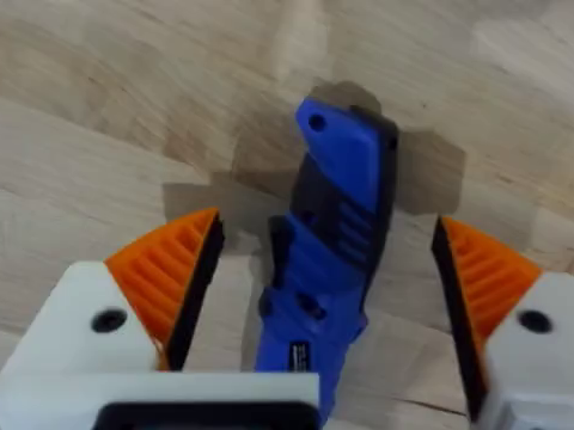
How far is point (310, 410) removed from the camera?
0.106 meters

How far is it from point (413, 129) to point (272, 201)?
0.258ft

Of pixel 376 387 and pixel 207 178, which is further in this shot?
pixel 376 387

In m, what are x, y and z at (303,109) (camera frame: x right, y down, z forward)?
(0.007, -0.043, 0.176)

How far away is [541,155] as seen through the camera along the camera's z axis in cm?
21.3

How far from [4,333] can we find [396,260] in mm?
225

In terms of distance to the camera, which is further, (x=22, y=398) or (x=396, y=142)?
(x=396, y=142)

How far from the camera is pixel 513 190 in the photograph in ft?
0.723

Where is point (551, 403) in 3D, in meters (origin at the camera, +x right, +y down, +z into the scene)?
(0.057, 0.040, 0.091)

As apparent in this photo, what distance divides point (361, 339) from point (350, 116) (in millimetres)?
143

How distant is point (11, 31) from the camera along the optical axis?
196 mm

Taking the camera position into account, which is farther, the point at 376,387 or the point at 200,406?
the point at 376,387

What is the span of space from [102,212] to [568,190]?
241 mm

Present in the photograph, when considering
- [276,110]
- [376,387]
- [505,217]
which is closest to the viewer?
[276,110]

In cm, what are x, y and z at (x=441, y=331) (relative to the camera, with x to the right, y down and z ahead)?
(9.2, 6.9, 25.6)

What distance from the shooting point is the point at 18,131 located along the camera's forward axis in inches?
8.38

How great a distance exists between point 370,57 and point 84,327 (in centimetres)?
15.8

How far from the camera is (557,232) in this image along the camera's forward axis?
0.752 feet

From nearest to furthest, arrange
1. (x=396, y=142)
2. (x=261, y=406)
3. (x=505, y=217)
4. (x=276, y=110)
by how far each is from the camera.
(x=261, y=406), (x=396, y=142), (x=276, y=110), (x=505, y=217)

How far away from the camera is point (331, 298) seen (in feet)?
0.657

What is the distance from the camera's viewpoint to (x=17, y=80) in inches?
8.02

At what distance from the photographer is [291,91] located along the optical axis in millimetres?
203

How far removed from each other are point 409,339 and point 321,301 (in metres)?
0.088
